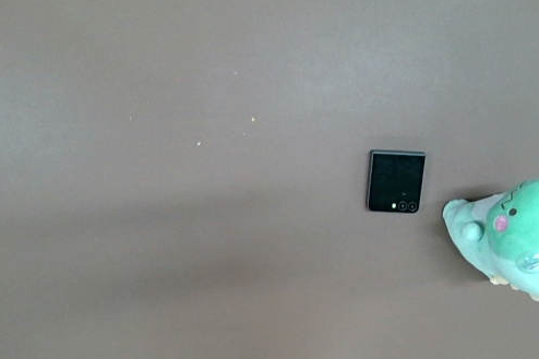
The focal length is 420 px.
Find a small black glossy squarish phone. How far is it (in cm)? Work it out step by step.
Position in the image: (397, 181)
Endpoints: (393, 212), (397, 151)
Size in pixels = sqrt((397 - 393)**2 + (212 - 151)**2) = 61 px
Real size ~ 8.3 cm
Depth = focal length * real size / size in pixels = 420 * 8.3 / 61 = 57.1 cm
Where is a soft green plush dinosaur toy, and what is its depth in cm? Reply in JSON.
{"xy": [524, 236], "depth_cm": 42.8}
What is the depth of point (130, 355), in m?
0.654
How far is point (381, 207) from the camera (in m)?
0.582
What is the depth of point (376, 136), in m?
0.569
